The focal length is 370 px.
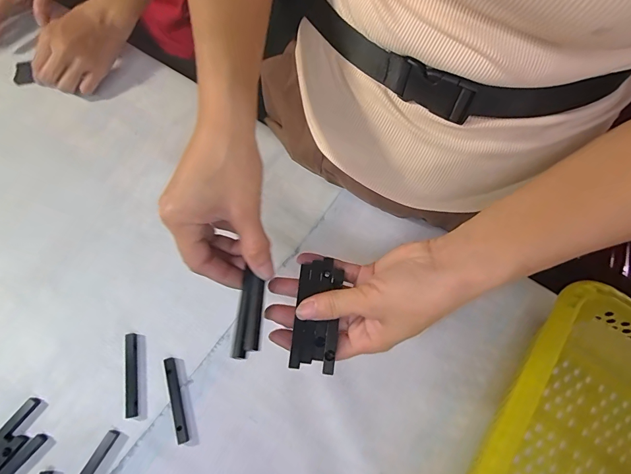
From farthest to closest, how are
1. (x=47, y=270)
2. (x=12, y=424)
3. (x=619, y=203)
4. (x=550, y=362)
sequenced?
(x=47, y=270) > (x=12, y=424) > (x=550, y=362) > (x=619, y=203)

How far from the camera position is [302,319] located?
26.4 cm

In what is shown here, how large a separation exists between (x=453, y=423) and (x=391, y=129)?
0.906 ft

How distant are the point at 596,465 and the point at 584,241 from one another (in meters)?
0.25

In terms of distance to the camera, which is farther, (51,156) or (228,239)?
(51,156)

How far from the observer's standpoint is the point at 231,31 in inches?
9.54

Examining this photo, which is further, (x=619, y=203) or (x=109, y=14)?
(x=109, y=14)

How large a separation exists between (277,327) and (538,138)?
240mm

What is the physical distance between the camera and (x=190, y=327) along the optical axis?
0.38 metres

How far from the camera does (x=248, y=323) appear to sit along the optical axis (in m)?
0.26

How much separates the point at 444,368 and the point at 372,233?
0.521ft

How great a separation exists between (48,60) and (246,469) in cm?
49.4

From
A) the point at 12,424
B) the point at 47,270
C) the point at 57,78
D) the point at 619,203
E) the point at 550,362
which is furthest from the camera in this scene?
the point at 57,78

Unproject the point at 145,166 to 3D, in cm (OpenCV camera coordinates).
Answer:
(-20.4, -8.5, 45.1)

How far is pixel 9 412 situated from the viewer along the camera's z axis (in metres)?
0.34

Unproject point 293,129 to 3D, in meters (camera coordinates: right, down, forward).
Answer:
(-0.022, -0.110, 0.381)

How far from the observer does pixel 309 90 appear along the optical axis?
1.082ft

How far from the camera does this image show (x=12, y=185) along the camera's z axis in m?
0.44

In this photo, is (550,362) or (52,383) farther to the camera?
(52,383)

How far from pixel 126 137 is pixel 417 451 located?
47.4 centimetres

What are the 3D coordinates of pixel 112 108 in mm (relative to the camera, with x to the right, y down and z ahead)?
(-257, -163, 478)

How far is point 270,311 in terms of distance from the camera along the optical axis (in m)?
0.28

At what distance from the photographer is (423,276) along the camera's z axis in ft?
0.78
